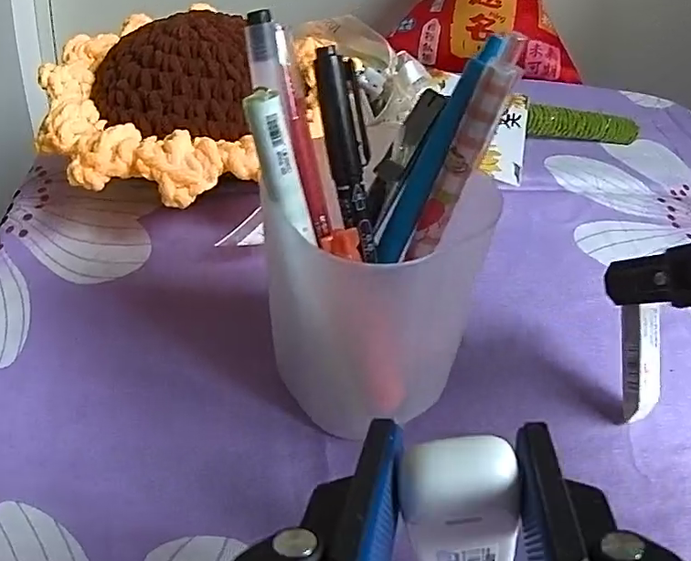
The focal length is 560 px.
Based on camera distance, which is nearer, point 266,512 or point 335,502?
point 335,502

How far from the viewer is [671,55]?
0.68 meters

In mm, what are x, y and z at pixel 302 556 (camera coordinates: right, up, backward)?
(-8, -41, -77)

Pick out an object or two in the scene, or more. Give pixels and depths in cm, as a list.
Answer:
- frosted pen cup (376, 303): 15.7 cm
- eraser stick (638, 359): 20.9 cm
- white correction-tape case (461, 515): 10.4 cm
- crocheted sunflower (161, 103): 27.7 cm

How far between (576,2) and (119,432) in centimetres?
69.4

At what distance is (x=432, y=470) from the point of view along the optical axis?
10.6cm

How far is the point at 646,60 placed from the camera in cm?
68.0

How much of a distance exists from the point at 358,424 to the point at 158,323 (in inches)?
4.25

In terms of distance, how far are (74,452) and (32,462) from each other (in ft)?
0.07

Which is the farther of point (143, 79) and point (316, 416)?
point (143, 79)

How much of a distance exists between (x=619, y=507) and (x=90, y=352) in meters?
0.23

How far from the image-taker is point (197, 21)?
294mm

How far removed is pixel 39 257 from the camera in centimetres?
27.8

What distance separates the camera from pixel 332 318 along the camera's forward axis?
16.6 centimetres

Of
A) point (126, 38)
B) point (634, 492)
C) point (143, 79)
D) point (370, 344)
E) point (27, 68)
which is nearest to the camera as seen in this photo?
point (370, 344)

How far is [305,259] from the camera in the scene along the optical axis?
0.509ft

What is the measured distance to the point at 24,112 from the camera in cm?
56.3

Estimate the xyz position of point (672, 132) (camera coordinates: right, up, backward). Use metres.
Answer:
(0.291, 0.140, -0.435)
